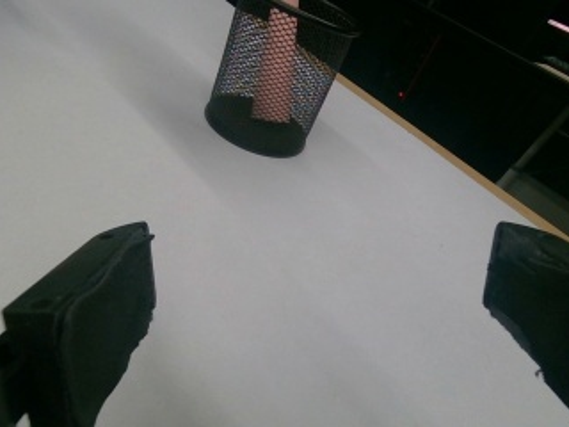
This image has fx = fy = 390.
Tell me the distance between the cup at pixel (280, 75) and point (395, 88).
1.907 meters.
Estimate the distance between the camera and the cup at pixel (280, 75).
0.250 meters.
i need the depth for point (274, 175)
0.269 meters.
How far away does point (376, 370) sit from the point where this was shot?
0.175 meters.
Camera distance of point (496, 31)?
1.463 meters.
Work out which of point (112, 50) and point (413, 383) is closer to the camera.
Point (413, 383).
How much distance separates the camera from point (54, 61)?
0.275 meters.
